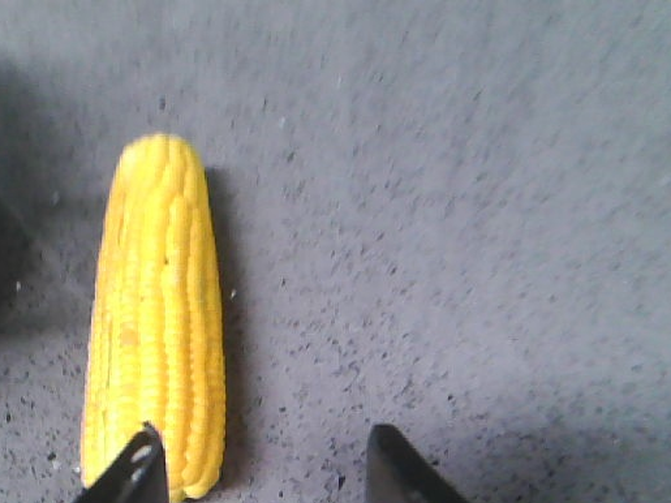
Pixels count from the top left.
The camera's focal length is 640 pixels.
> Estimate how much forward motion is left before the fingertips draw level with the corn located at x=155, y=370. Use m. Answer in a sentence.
In the pointing direction, the distance still to close between the jaws and the corn located at x=155, y=370 is 0.098 m.
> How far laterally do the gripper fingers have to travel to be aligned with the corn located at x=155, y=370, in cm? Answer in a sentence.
Measured sideways from the fingers, the position of the corn located at x=155, y=370 is 3.6 cm left.
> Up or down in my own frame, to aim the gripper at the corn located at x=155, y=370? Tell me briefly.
The gripper should go down.
